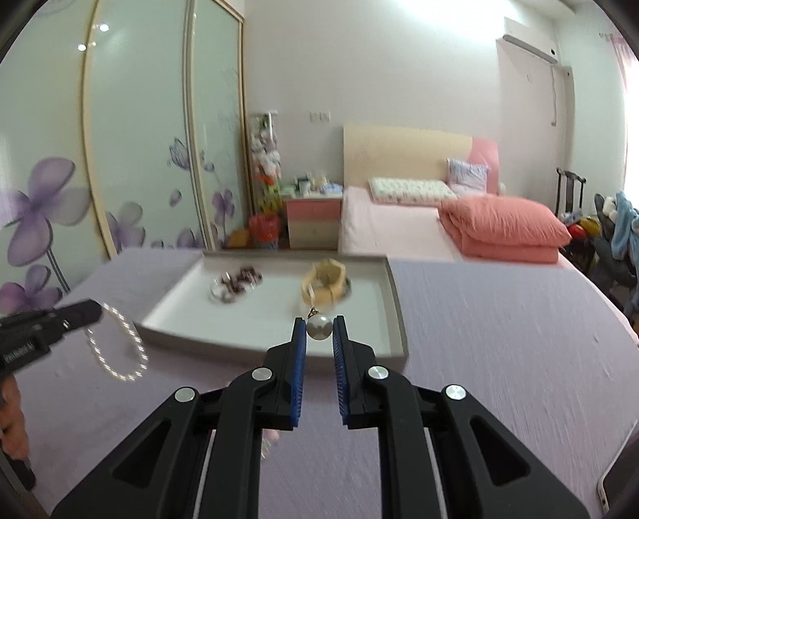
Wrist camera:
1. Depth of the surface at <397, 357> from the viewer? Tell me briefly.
It's roughly 21.7 cm from the lens.
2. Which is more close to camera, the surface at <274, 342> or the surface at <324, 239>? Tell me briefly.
Closer: the surface at <274, 342>
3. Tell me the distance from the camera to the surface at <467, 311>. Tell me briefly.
31.3 cm.
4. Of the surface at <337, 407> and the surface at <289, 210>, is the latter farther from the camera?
yes
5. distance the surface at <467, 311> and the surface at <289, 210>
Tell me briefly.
Estimated: 183.2 cm.
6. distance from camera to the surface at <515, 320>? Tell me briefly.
28.1 cm or so.
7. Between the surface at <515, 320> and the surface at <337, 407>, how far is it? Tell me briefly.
It's about 28.5 cm.
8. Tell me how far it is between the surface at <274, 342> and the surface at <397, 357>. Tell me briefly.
That's roughly 14.5 cm.
